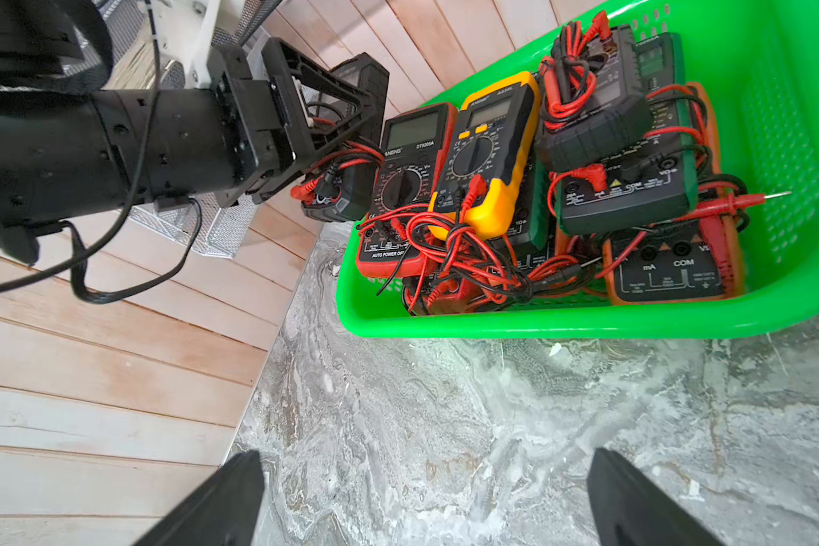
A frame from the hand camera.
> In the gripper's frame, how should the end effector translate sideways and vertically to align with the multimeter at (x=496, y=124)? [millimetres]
right 52 mm / up 59 mm
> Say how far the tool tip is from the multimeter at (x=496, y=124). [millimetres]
253 mm
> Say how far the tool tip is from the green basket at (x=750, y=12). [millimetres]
341 mm
